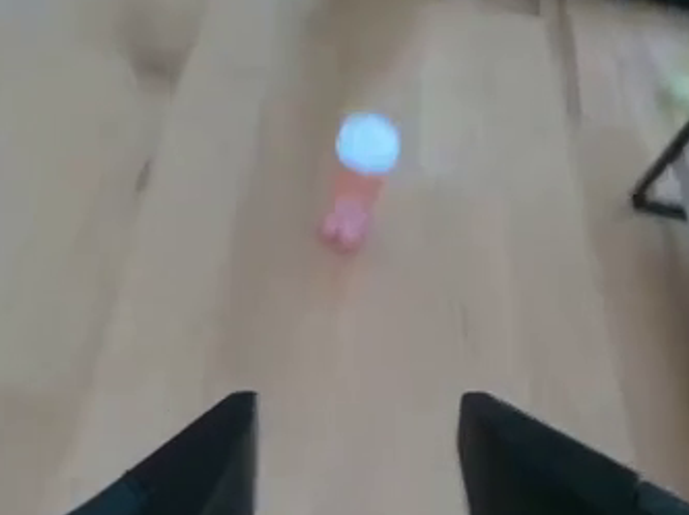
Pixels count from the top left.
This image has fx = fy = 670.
### Distance from the end of the fingers to the pink bottle at pixel column 369, row 135, please.
20.3 centimetres.

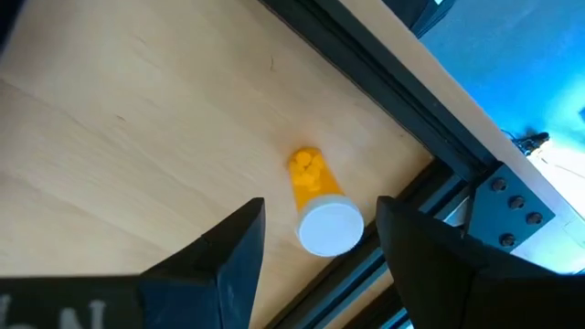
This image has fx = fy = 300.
### Distance from the end of the fingers to the small orange medicine bottle at pixel column 330, row 231, please.
1.1 centimetres.

